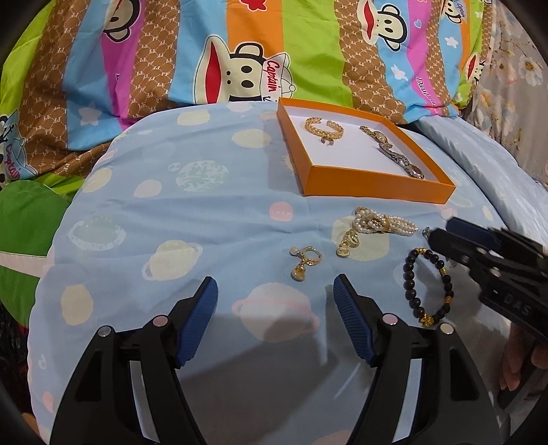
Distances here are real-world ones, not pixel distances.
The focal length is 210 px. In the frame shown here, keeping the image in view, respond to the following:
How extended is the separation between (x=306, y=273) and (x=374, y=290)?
5.2 cm

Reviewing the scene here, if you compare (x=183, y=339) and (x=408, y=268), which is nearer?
(x=183, y=339)

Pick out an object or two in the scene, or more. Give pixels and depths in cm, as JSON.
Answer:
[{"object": "striped cartoon-monkey quilt", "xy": [239, 51], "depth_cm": 32.3}, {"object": "gold earring", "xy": [304, 263], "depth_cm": 14.3}]

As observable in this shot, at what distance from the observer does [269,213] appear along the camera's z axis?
169mm

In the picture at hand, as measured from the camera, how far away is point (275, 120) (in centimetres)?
29.2

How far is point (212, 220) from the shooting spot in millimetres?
159

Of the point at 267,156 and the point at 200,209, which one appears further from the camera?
the point at 267,156

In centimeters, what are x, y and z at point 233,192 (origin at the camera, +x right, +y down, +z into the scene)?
(-3.5, -2.6, 18.1)

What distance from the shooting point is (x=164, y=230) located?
5.81 inches

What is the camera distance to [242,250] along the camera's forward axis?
145 mm

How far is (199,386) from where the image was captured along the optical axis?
83mm

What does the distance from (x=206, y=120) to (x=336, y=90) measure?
12.19 inches

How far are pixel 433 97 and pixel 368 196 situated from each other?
64.1 centimetres

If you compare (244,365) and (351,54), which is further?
(351,54)

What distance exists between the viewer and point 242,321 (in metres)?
0.112

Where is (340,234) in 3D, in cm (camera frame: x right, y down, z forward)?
(5.3, 1.0, 16.2)

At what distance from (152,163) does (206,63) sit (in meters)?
0.293

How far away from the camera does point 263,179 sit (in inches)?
7.71
